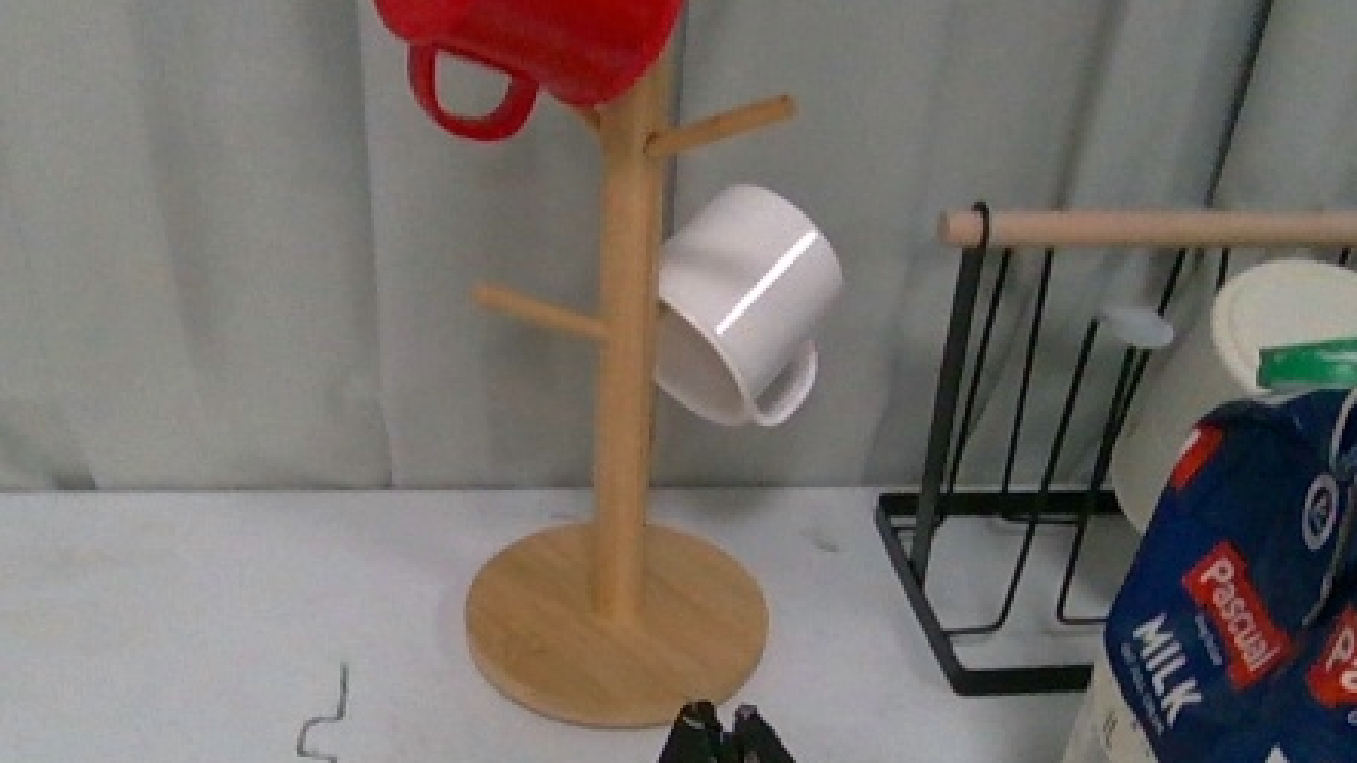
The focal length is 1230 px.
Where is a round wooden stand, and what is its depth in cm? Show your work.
Position in the image: (574, 666)
Opposite edges: (467, 625), (767, 625)
Apparent size = 767 - 467 = 300 px
Actual size ~ 12.3 cm
Depth = focal length * actual size / apparent size = 1230 * 12.3 / 300 = 50.4 cm
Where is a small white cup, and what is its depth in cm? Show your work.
Position in the image: (752, 277)
Opposite edges: (745, 425), (753, 189)
Apparent size = sqrt((753 - 745)**2 + (425 - 189)**2) = 236 px
Actual size ~ 9.0 cm
Depth = focal length * actual size / apparent size = 1230 * 9.0 / 236 = 46.9 cm
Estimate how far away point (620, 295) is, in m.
0.429
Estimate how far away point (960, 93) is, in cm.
49.1
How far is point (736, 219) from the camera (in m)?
0.461
